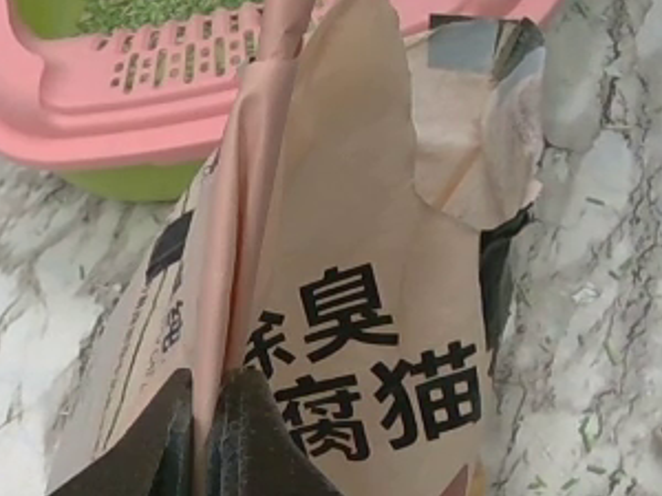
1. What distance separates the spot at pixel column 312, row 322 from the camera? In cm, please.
20.7 cm
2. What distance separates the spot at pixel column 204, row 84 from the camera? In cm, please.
34.7 cm
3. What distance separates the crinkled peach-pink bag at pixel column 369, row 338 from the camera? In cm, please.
21.2 cm
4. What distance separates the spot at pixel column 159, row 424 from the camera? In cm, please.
11.1 cm
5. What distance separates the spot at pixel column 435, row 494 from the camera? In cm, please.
23.1 cm
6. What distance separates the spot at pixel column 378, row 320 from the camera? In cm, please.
21.0 cm
